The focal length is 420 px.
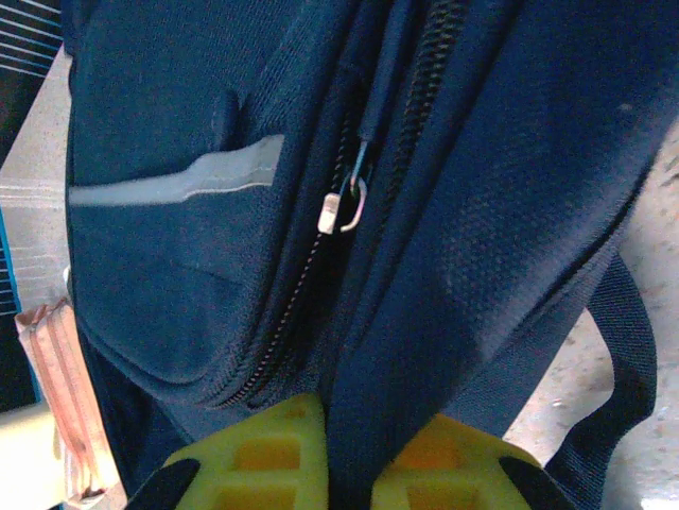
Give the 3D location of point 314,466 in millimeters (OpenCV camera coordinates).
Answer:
(-4, 31, 61)

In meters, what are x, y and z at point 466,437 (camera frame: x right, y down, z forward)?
(0.021, 0.030, 0.069)

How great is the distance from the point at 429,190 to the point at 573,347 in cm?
13.3

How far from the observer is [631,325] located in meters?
0.139

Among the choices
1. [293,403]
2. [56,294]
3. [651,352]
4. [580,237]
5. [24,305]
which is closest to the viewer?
[580,237]

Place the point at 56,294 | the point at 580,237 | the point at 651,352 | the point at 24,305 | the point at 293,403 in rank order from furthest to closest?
the point at 24,305, the point at 56,294, the point at 651,352, the point at 293,403, the point at 580,237

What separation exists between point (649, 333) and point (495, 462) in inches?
4.33

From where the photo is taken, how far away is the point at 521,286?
2.16 inches

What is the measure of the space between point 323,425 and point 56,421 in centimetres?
49.6

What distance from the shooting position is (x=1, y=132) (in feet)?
1.916

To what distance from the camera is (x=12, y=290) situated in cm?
68.8

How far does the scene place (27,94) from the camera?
52.6cm

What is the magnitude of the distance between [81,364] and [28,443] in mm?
138

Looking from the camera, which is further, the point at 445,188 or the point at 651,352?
the point at 651,352

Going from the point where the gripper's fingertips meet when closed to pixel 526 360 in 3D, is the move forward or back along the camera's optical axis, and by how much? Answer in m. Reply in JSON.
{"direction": "forward", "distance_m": 0.023}

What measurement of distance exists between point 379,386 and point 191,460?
0.031 meters

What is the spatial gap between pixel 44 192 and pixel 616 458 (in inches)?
24.91

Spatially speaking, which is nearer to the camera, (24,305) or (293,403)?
(293,403)

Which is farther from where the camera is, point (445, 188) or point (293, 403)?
point (293, 403)

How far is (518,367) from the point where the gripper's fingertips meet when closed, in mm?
55

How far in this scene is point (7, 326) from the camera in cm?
67.4

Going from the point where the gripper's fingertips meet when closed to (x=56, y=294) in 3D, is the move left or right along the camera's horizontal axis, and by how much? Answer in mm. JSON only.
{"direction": "left", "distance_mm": 363}

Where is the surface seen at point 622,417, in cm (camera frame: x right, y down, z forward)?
(9.7, 5.4, 14.2)

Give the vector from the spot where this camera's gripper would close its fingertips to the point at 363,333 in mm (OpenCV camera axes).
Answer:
(2, -23, -28)

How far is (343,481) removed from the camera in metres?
0.061

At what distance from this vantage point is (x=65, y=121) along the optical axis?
0.457 m

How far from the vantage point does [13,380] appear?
66.1 cm
